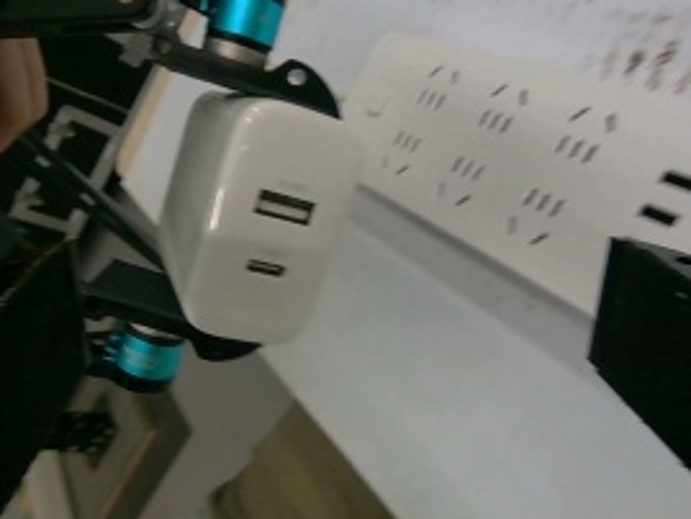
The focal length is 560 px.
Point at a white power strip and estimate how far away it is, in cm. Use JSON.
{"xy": [540, 158], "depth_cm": 23.9}
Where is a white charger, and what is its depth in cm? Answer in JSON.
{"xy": [268, 163], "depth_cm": 8.5}
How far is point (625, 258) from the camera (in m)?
0.111
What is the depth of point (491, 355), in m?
0.259
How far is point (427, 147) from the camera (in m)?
0.284
